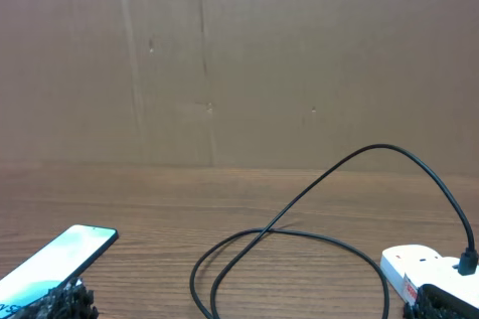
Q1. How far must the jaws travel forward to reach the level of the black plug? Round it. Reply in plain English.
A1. Ignoring sideways offset, the black plug is ahead of the fingertips along the gripper's axis by 0.15 m.

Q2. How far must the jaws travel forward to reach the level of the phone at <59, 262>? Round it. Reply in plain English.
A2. Ignoring sideways offset, the phone at <59, 262> is ahead of the fingertips along the gripper's axis by 0.24 m.

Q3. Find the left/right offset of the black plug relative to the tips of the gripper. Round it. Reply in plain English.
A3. Seen from the wrist camera, the black plug is offset from the fingertips by 0.18 m right.

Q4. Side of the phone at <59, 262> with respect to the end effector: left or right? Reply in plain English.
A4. The phone at <59, 262> is positioned to the gripper's left.

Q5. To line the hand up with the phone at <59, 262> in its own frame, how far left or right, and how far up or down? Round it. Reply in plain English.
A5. The sideways and vertical offset from the gripper's axis to the phone at <59, 262> is 0.24 m left and 0.18 m down.

